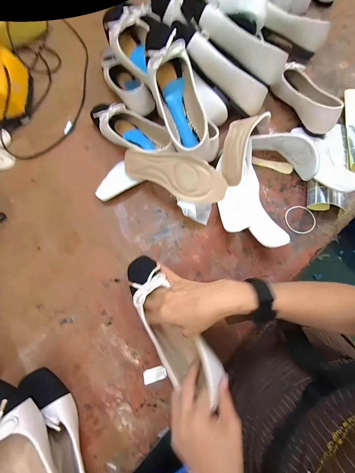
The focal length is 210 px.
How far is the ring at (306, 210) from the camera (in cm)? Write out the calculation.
Edges: (284, 220), (316, 220)
Real size across the line of sight ≈ 6.8 cm
Apparent size = 316 - 284 = 32 px
Depth = focal length · real size / apparent size = 210 · 6.8 / 32 = 44.6 cm
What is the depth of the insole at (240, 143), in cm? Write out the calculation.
Edges: (265, 112), (229, 186)
Real size across the line of sight ≈ 17.1 cm
Apparent size = √((265 - 229)² + (186 - 112)²) = 82 px
Depth = focal length · real size / apparent size = 210 · 17.1 / 82 = 43.8 cm
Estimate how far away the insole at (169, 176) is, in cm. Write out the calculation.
Edges: (125, 156), (225, 192)
Real size across the line of sight ≈ 21.8 cm
Apparent size = √((225 - 125)² + (192 - 156)²) = 106 px
Depth = focal length · real size / apparent size = 210 · 21.8 / 106 = 43.2 cm
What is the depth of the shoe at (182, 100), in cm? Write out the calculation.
Edges: (155, 21), (207, 162)
Real size across the line of sight ≈ 29.2 cm
Apparent size = √((207 - 155)² + (162 - 21)²) = 150 px
Depth = focal length · real size / apparent size = 210 · 29.2 / 150 = 40.9 cm
